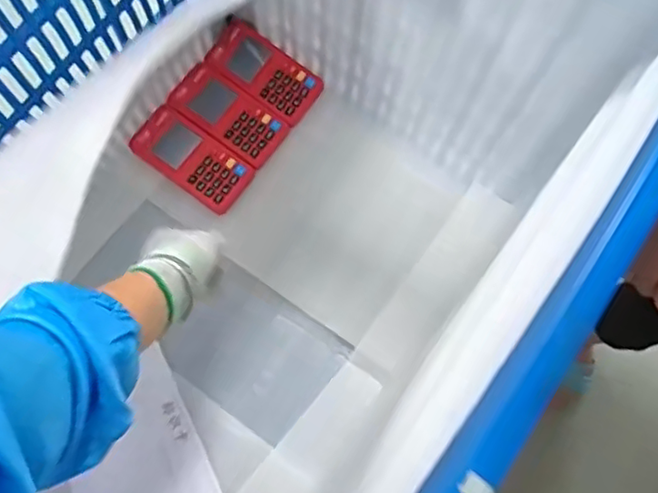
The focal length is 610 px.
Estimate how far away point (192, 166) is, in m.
0.70
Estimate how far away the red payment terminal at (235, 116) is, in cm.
73.2
